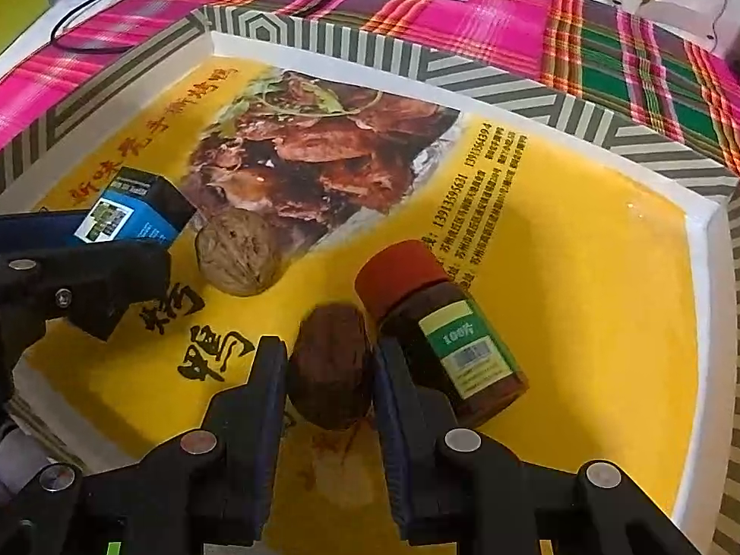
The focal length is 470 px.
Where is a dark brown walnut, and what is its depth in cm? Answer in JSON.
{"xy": [329, 382], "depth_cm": 11.0}
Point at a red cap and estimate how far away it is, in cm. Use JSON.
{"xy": [401, 268], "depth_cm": 13.4}
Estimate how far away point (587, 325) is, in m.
0.15
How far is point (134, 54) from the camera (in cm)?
23.6
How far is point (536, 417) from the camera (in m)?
0.13
